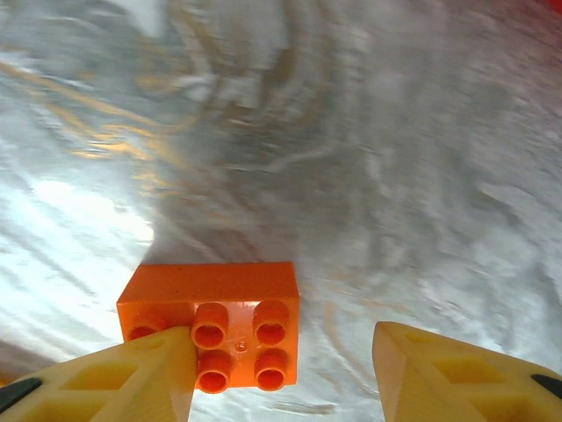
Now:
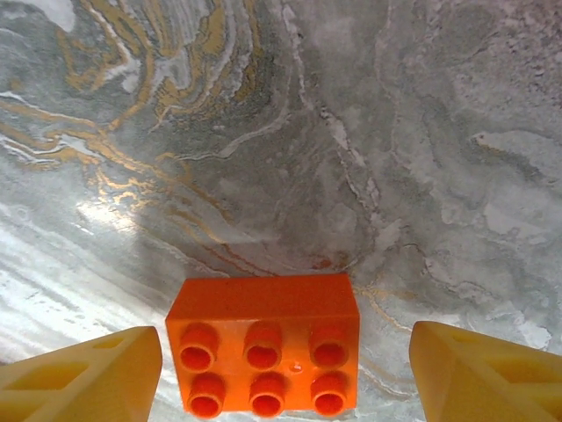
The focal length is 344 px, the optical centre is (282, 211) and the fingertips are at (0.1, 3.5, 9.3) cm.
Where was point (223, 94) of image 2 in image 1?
[284, 118]
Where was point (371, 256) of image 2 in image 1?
[377, 273]
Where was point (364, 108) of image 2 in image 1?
[398, 149]
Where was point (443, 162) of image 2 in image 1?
[450, 202]
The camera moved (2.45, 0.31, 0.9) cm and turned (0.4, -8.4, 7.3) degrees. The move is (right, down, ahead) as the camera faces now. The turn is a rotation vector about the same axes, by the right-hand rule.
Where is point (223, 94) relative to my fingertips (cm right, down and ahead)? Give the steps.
In image 1: (284, 118)
Lens distortion: small
With the camera's turn undone = (284, 118) rotated by (-0.4, 8.4, -7.3) degrees = (323, 117)
Disparity in x = 323 − 223 = 100 px
Pixels from centre = 323 − 282 = 41 px
Depth = (focal length × move right − pixels from centre × move ahead) ÷ disparity = (344 × 2.45 − 41 × 0.9) ÷ 100 = (842.8 − 36.9) ÷ 100 = 805.9 ÷ 100 = 8.1 cm
Right of the camera = (x − centre x) × depth ÷ focal length = (223 − 282) × 8.1 ÷ 344 = -1.4 cm
Down from the camera = (y − centre y) × depth ÷ focal length = (94 − 211) × 8.1 ÷ 344 = -2.8 cm
From the fingertips = (right, down, depth) − fingertips = (-1.4, -2.8, 8.1) − (0.1, 3.5, 9.3) = (-1.5, -6.3, -1.2) cm
If I closed now, would that point be between the fingertips? no
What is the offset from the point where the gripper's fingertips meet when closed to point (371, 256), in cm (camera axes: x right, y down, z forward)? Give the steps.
In image 1: (377, 273)
Lens distortion: small
With the camera's turn undone = (377, 273) rotated by (-0.4, 8.4, -7.3) degrees = (442, 262)
Disparity in x = 442 − 371 = 71 px
Pixels from centre = 442 − 282 = 160 px
Depth = (focal length × move right − pixels from centre × move ahead) ÷ disparity = (344 × 2.45 − 160 × 0.9) ÷ 71 = (842.8 − 144) ÷ 71 = 698.8 ÷ 71 = 9.8 cm
Right of the camera = (x − centre x) × depth ÷ focal length = (371 − 282) × 9.8 ÷ 344 = 2.5 cm
Down from the camera = (y − centre y) × depth ÷ focal length = (256 − 211) × 9.8 ÷ 344 = 1.3 cm
From the fingertips = (right, down, depth) − fingertips = (2.5, 1.3, 9.8) − (0.1, 3.5, 9.3) = (2.4, -2.2, 0.5) cm
If I closed now, would that point be between the fingertips? maybe
